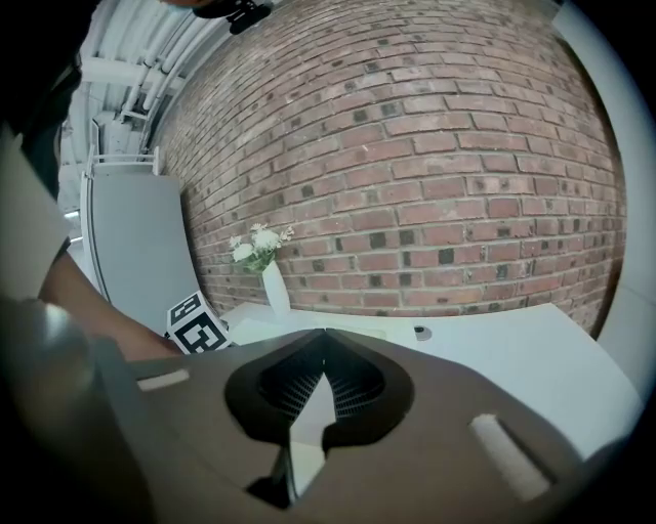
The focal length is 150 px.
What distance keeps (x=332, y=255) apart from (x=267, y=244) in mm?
198

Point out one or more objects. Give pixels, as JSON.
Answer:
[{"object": "brick wall", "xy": [460, 154]}]

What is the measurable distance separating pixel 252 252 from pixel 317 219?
0.691 feet

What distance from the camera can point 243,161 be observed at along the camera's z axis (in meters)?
0.505

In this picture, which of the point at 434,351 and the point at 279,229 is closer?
the point at 434,351

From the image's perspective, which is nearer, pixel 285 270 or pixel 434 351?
pixel 434 351

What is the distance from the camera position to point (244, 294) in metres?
0.688

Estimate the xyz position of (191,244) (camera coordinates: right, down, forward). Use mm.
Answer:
(-886, -87, 813)

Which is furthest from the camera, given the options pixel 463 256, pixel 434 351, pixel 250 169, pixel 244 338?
pixel 250 169

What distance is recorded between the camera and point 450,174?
296 millimetres

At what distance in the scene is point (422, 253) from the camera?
1.215 ft

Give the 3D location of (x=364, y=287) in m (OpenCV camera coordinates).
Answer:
(0.110, 0.089, 0.455)

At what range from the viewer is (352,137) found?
35.8cm

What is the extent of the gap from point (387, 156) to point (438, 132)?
0.492ft

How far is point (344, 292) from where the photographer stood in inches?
19.03

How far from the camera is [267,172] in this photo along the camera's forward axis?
479 mm

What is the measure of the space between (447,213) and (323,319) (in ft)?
1.400

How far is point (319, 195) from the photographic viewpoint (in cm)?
43.5
